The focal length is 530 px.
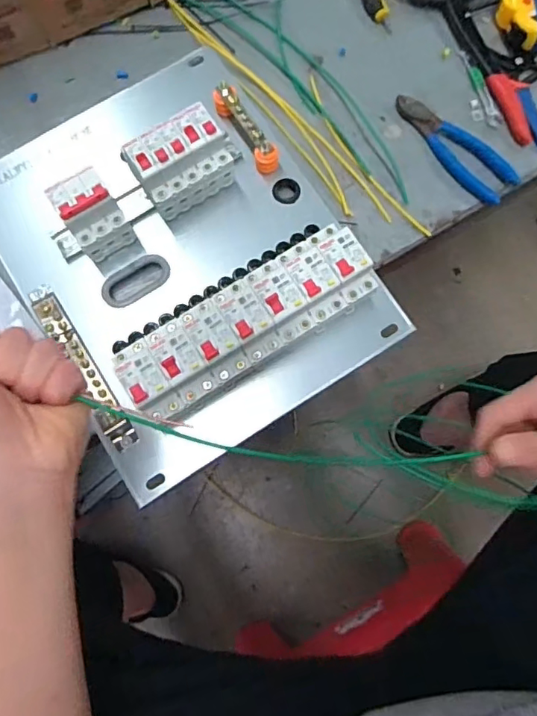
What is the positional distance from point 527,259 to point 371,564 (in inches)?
26.13

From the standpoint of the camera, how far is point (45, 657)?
309mm

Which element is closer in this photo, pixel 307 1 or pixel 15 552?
pixel 15 552

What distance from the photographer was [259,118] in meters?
0.59

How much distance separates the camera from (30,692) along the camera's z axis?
0.30 metres

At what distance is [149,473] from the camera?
504mm

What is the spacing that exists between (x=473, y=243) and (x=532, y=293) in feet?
0.50

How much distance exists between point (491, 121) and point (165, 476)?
537 mm

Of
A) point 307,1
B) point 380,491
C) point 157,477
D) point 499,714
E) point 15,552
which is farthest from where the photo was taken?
point 380,491

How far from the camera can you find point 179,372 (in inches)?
17.95

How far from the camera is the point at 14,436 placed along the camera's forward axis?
304 millimetres

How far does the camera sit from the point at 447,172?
59.7 cm

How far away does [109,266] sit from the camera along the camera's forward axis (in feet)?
1.80

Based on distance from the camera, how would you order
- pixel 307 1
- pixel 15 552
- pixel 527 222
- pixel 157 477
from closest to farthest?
pixel 15 552
pixel 157 477
pixel 307 1
pixel 527 222

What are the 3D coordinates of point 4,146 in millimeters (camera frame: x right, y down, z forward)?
(-299, -238, 590)

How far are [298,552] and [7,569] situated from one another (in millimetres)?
686

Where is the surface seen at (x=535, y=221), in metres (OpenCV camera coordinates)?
(0.543, -0.277, 1.075)

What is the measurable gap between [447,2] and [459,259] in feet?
1.63

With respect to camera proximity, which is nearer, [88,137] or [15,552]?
[15,552]

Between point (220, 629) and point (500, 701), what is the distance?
1.831 feet

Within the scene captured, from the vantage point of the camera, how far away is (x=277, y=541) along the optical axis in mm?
920

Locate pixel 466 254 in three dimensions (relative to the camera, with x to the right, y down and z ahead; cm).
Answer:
(39.0, -20.3, 104.2)

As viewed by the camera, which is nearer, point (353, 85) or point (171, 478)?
point (171, 478)
